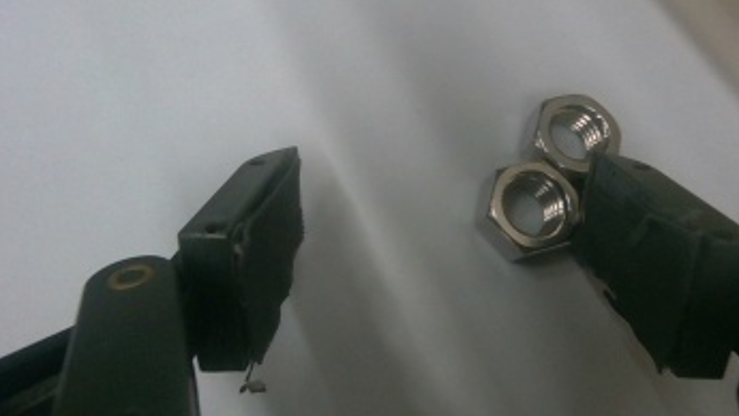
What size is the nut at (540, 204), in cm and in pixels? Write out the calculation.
Real size ≈ 2.2 cm
Endpoints: (481, 223), (575, 194)
Size in the image = √((575 - 481)² + (223 - 194)²) = 98 px
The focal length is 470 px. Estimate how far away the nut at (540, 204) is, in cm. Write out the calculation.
Depth = focal length · real size / size in the image = 470 · 2.2 / 98 = 10.6 cm
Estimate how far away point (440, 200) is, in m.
0.117
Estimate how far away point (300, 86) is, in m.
0.124
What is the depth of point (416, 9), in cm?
13.4
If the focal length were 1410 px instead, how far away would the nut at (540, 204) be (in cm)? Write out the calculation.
Depth = focal length · real size / size in the image = 1410 · 2.2 / 98 = 31.7 cm
